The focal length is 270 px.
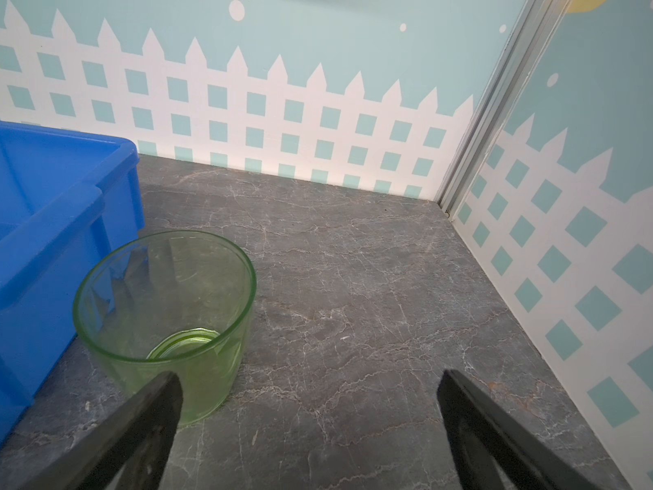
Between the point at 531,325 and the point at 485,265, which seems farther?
the point at 485,265

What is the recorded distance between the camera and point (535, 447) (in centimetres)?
6.8

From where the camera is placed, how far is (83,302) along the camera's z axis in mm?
120

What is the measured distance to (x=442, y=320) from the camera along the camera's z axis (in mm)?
287

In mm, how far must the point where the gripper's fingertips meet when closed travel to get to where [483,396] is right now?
54

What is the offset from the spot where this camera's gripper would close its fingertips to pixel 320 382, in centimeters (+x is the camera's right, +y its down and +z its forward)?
(0.1, 5.0, 11.6)

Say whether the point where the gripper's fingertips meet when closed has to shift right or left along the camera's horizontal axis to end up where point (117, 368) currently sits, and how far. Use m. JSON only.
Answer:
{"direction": "left", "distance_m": 0.077}

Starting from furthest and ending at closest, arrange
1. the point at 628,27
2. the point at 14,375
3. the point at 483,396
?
the point at 628,27 → the point at 14,375 → the point at 483,396

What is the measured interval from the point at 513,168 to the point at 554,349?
0.739 ft

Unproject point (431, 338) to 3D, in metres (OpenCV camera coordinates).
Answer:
(0.097, 0.081, 0.267)

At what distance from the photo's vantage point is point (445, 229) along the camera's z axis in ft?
1.40

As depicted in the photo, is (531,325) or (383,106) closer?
(531,325)

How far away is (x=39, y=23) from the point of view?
342 millimetres

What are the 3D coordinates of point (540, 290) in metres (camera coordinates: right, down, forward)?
(0.254, 0.050, 0.347)

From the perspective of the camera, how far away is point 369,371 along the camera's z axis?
22.8cm

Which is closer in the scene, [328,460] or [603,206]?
[328,460]

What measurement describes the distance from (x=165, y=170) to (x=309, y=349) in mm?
328

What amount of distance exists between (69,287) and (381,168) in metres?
0.45

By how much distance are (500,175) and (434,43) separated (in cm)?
20.5

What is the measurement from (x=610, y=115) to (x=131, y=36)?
586 mm

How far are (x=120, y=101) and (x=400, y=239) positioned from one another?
18.57 inches

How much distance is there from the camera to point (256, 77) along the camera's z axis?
1.317 ft

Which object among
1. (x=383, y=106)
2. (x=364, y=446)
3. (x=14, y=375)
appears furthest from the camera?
(x=383, y=106)

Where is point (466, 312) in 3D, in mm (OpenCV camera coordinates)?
(147, 66, 303)

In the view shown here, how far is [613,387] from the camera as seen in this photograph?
0.27 m

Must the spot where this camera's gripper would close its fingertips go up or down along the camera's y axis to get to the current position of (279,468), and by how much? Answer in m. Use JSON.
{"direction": "down", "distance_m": 0.078}

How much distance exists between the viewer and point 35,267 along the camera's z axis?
123 mm
